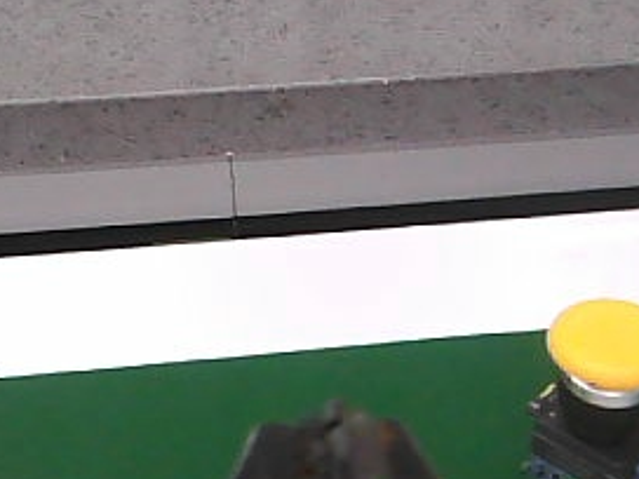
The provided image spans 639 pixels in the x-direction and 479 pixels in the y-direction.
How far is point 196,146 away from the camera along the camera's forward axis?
583 millimetres

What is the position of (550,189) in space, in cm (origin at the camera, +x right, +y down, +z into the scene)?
(12.6, -2.8, 62.8)

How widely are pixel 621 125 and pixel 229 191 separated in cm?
20.7

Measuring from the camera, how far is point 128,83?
56.9cm

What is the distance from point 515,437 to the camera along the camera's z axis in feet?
1.342

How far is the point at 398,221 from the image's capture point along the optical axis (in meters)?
0.633

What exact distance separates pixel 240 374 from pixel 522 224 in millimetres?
238

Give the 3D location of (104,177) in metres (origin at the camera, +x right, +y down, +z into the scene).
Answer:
(-0.111, -0.032, 0.596)

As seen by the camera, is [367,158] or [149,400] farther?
[367,158]

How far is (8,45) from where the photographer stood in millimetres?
604

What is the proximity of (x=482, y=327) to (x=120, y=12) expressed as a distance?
10.31 inches

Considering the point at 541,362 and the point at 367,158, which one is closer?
the point at 541,362

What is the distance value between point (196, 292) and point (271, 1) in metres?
0.170

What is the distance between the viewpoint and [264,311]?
1.883 feet

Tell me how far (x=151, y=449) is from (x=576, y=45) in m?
0.310

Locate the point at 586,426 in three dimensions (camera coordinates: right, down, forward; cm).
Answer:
(8.1, 5.7, 34.9)

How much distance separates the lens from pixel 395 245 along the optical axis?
0.611m

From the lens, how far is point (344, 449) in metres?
0.109

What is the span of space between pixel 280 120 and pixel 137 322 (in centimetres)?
12.3

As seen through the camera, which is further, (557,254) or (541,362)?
(557,254)

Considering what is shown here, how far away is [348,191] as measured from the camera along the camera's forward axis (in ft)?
2.021
